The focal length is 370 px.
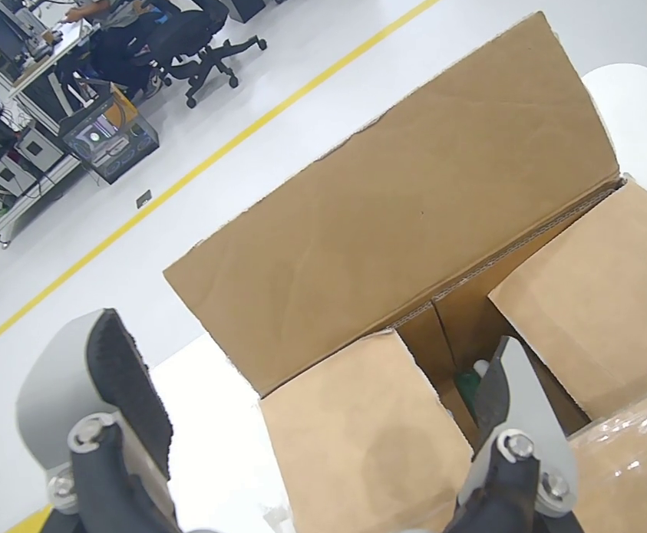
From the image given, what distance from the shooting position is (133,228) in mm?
2122

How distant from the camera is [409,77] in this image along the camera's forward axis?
1.80 metres

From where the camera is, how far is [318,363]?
0.27 metres

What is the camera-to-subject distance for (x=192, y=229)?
1.86 metres

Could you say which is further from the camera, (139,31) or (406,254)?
(139,31)

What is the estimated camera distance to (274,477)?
0.39m

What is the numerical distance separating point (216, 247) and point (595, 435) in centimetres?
25.3

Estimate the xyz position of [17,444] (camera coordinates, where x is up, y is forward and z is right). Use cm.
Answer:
(-83.6, 154.7, -147.3)

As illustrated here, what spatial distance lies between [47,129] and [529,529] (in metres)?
3.46

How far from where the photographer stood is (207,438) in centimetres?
46.0

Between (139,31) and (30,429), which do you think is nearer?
(30,429)

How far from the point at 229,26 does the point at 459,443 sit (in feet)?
12.53

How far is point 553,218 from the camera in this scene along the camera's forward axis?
0.25 metres

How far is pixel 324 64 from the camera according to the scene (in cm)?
219.6

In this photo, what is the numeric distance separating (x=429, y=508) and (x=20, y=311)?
2842 mm

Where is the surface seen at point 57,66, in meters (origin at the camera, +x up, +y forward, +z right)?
(1.367, 2.529, -1.807)

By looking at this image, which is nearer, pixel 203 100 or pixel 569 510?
pixel 569 510

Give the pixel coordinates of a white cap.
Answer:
(481, 366)
